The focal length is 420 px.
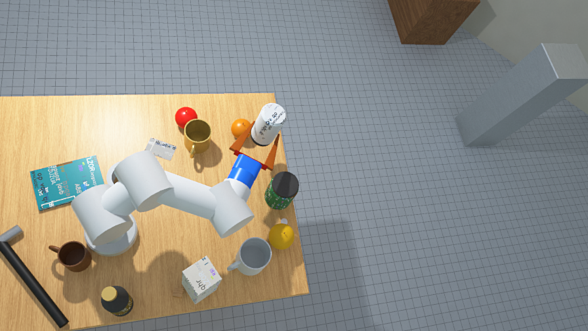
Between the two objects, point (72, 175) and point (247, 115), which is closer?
point (72, 175)

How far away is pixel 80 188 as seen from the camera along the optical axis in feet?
4.002

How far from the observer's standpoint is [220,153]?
4.528 feet

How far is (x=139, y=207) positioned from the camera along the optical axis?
0.992 metres

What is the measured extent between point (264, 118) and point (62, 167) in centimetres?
60.8

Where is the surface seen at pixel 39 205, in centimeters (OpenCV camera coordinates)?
(-70.3, 11.2, 117.5)

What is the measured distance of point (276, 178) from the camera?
1.259 m

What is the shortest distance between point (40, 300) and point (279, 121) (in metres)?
0.768

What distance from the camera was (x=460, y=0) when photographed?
2.612m

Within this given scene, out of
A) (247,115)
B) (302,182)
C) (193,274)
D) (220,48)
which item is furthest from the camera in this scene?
(220,48)

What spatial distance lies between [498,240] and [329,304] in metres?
1.117

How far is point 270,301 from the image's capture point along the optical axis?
6.674 feet

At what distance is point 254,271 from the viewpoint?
3.900 ft

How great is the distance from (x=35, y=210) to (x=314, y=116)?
1634 mm

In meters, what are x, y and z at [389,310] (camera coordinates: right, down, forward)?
(0.485, 0.738, 2.157)

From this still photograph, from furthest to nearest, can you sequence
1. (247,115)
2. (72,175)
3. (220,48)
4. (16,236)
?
1. (220,48)
2. (247,115)
3. (72,175)
4. (16,236)

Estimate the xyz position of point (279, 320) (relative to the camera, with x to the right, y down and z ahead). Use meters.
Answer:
(-0.067, 0.732, 2.011)

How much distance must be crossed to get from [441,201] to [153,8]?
2064 mm

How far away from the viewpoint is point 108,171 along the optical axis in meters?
1.222

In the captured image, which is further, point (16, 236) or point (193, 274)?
point (16, 236)

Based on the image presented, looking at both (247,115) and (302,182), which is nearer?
(247,115)

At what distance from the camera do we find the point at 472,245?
242.6 centimetres

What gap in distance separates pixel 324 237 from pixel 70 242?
1.366 metres
